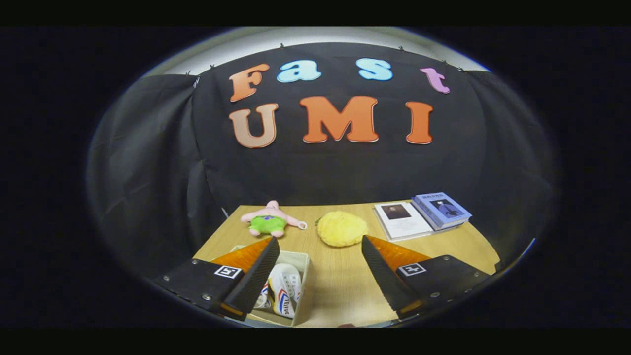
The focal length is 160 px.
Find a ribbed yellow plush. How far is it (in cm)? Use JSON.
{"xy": [342, 228], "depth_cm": 49.3}
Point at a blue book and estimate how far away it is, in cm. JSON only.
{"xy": [445, 215], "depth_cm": 51.7}
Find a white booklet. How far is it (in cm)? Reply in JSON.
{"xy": [404, 223], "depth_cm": 58.2}
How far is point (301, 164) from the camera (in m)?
0.821
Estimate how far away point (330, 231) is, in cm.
48.9
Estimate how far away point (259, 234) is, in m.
0.589
